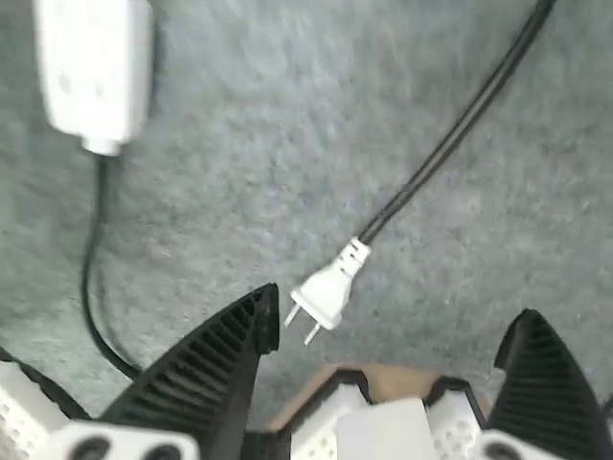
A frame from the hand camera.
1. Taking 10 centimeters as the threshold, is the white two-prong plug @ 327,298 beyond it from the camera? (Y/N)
Y
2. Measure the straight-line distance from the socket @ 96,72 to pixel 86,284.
Measured point to point, the socket @ 96,72 and pixel 86,284 are 10.1 centimeters apart.
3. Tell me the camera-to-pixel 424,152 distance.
From the lens, pixel 424,152 is about 17.2 centimeters away.
